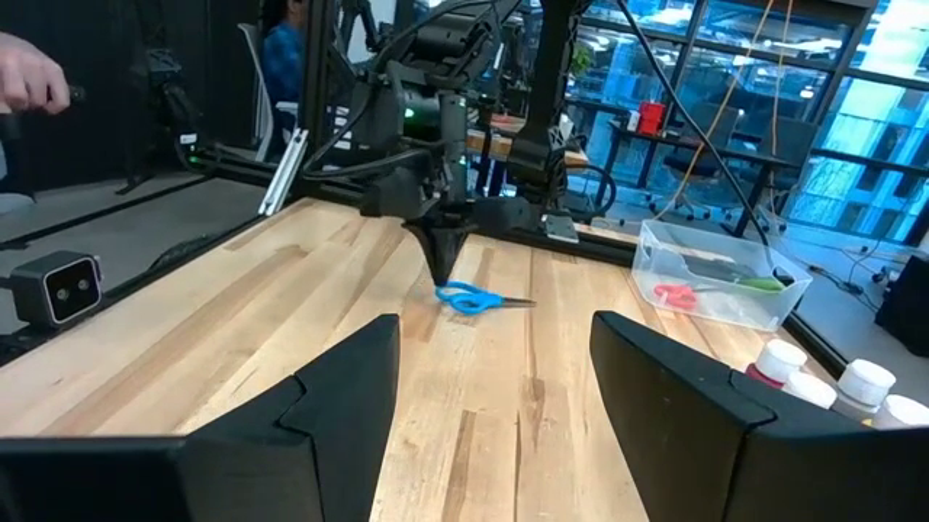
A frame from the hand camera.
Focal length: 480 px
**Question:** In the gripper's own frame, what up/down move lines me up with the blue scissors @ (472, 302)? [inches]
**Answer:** Down: 7.1 inches.

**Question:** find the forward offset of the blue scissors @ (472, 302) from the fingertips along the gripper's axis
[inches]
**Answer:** 15.2 inches.

